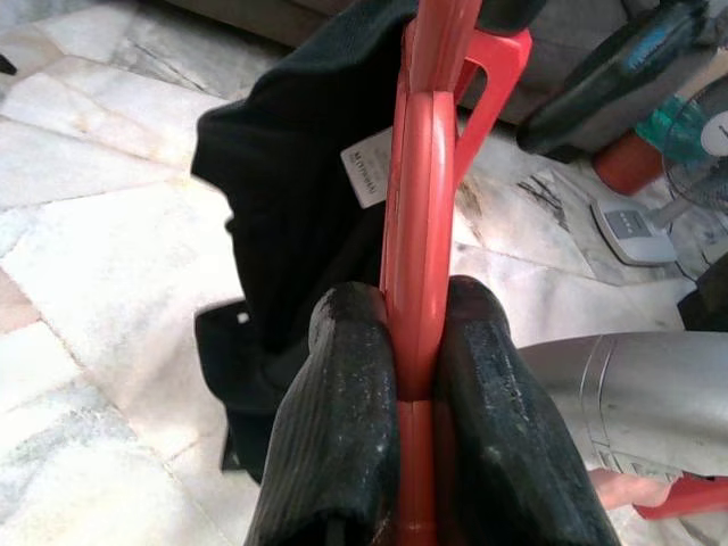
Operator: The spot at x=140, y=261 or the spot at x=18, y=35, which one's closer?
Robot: spot at x=140, y=261
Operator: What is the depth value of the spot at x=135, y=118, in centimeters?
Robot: 97.6
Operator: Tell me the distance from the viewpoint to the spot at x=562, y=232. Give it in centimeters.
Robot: 140.0
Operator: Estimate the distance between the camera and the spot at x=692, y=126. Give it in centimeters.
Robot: 126.5
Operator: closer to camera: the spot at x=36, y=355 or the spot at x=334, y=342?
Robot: spot at x=334, y=342
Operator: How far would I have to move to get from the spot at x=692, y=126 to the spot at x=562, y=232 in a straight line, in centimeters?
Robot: 43.4
